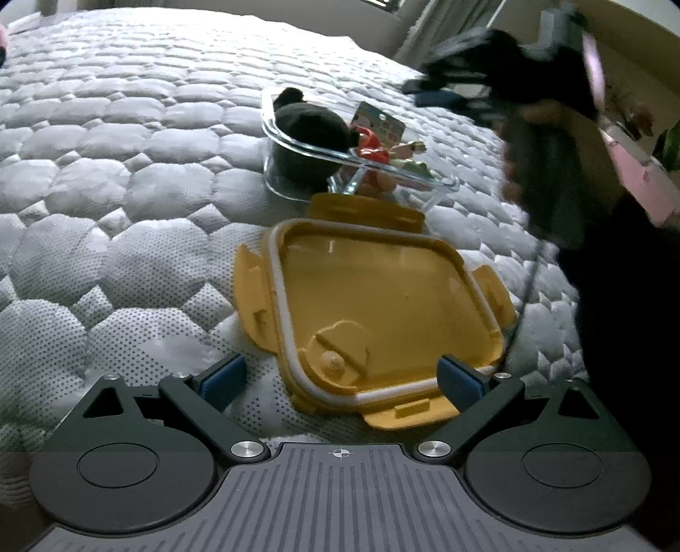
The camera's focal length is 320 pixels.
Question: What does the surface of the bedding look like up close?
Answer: It is quilted into puffy rounded shapes with small diamonds between them, and covered in tiny dots.

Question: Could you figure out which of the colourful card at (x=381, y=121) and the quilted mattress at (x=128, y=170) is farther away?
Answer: the colourful card

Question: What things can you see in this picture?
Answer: I can see a clear container with a dark round item, a red item and a card in it, a yellow lid, a quilted bed surface, and a hand holding a dark device.

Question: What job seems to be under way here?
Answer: Someone seems to be packing or unpacking a storage container, or getting ready to put its lid on.

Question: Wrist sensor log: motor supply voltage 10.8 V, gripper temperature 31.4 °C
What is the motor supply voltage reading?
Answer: The motor supply voltage reads 10.8 V.

